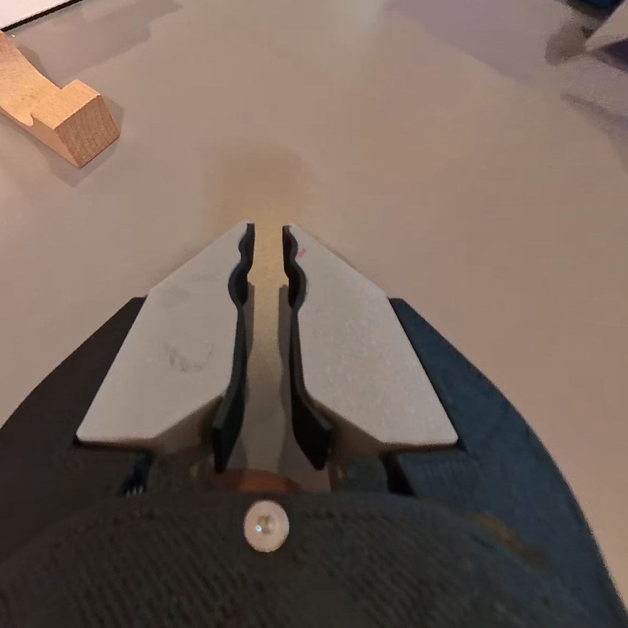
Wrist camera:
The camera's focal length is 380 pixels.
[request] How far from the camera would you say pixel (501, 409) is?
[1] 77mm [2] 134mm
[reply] [1]
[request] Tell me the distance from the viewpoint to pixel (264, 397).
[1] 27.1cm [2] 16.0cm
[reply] [2]
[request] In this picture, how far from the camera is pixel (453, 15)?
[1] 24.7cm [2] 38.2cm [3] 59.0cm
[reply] [1]
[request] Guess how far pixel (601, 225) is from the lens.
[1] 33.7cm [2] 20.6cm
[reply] [2]
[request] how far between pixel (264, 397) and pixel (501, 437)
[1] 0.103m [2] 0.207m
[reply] [1]
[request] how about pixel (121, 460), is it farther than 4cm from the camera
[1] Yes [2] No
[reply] [1]
